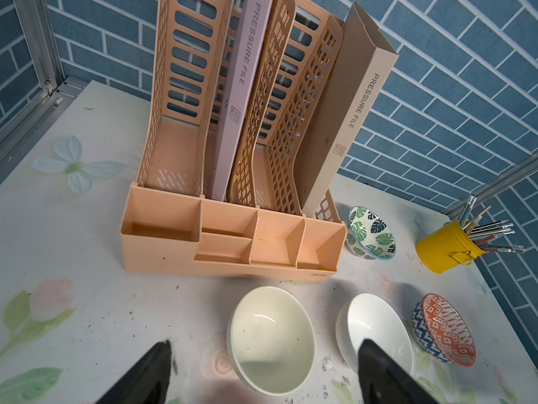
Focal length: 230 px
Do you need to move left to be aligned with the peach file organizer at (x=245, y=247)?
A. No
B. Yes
B
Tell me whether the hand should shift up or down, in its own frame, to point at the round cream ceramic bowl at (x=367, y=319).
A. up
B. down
B
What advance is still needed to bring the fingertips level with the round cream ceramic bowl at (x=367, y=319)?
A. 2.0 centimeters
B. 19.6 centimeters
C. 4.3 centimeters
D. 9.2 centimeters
B
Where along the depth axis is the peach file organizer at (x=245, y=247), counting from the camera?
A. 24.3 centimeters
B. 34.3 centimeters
B
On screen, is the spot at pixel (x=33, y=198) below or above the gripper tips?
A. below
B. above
B
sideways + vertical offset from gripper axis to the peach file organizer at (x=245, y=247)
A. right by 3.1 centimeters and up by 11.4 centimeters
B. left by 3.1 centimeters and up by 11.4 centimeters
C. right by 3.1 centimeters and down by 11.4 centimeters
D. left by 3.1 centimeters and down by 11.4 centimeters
D
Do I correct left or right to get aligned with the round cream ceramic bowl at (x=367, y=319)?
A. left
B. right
B
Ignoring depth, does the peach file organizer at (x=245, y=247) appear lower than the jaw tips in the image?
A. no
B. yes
A
